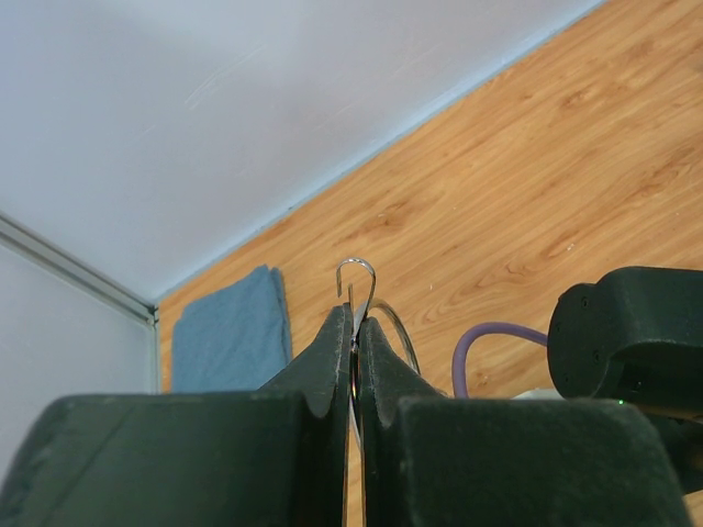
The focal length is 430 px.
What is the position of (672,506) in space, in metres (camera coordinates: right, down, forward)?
(0.022, 0.016, 0.029)

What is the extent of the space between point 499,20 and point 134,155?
606 mm

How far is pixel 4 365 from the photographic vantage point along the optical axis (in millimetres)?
513

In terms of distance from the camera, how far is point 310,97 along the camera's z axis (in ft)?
2.175

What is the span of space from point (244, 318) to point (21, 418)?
0.920ft

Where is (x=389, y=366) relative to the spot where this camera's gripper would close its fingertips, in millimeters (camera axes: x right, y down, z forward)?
(8, 3, -55)

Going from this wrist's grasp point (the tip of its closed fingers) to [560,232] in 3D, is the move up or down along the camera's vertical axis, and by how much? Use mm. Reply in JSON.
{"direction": "up", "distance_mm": 60}

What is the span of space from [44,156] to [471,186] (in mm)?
595

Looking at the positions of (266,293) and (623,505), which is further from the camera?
(266,293)

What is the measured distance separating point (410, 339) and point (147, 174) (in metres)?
0.471

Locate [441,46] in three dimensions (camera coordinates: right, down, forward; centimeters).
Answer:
(13.2, -35.3, 68.0)

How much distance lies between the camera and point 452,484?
0.098ft

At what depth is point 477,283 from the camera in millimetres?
512

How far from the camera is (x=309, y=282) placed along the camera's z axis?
2.094 ft

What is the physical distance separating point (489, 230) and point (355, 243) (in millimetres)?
196

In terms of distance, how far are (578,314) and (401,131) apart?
1.958ft

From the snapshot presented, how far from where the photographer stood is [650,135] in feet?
1.696

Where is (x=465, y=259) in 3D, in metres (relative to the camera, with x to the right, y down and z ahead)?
(0.134, -0.010, 0.538)

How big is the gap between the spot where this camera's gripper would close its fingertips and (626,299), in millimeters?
111

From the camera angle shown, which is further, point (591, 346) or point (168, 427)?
point (591, 346)

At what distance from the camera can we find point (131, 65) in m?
0.554

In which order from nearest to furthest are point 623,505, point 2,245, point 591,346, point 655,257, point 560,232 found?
point 623,505, point 591,346, point 655,257, point 560,232, point 2,245

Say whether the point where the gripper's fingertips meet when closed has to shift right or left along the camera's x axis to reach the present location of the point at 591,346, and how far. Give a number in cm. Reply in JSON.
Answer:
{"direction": "right", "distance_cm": 10.3}

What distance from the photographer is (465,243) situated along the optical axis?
0.551 m

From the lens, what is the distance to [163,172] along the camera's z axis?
2.169ft

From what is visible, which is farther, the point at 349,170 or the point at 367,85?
the point at 349,170

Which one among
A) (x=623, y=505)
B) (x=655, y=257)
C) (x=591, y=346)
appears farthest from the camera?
(x=655, y=257)
